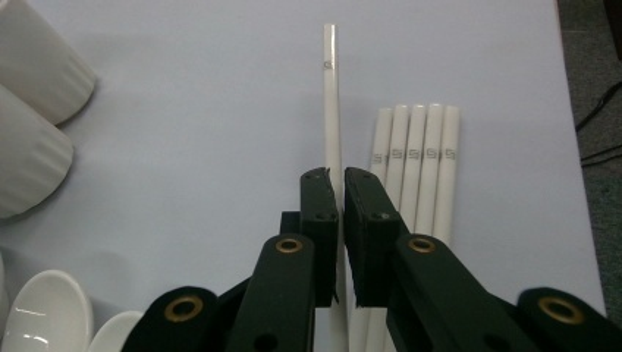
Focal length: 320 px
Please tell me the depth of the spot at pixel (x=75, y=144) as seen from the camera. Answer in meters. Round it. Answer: About 0.21 m.
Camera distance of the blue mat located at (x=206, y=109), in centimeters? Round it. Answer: About 20 cm.
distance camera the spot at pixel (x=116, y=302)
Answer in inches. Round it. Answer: About 6 in.
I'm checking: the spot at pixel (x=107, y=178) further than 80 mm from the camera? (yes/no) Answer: Yes.
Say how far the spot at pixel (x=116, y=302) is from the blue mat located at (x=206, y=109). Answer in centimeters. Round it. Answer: About 12 cm.
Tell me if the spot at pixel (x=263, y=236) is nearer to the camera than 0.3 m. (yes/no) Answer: Yes.
